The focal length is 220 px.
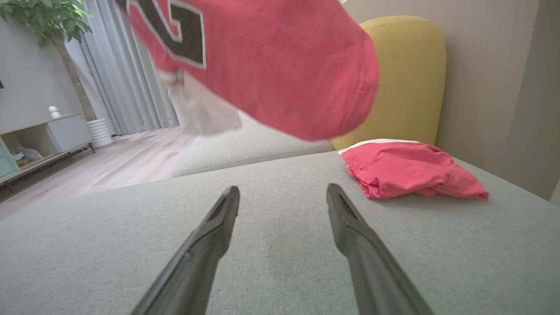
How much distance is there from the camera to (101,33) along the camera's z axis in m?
3.110

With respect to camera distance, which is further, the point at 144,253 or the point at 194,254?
the point at 144,253

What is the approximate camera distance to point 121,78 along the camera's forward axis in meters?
3.380

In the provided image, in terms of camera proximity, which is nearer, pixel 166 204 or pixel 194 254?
pixel 194 254

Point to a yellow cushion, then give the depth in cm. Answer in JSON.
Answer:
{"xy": [407, 78], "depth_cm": 59.7}

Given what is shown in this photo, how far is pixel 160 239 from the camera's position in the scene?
294mm

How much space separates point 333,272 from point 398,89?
0.586 m

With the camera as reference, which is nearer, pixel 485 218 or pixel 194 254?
pixel 194 254

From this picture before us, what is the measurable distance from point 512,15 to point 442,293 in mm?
648

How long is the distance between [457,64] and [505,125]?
0.219 metres

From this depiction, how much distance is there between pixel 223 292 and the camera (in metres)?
0.217

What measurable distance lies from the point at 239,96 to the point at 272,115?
0.103 feet

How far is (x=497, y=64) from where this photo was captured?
1.627 feet

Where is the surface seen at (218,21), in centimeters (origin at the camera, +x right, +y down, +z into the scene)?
(-4.5, -11.1, 15.4)

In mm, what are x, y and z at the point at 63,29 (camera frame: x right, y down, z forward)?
(-2635, -1776, 2444)

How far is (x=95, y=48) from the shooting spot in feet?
10.391

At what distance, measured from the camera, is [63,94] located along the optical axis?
8.956ft

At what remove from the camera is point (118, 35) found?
3.152 m
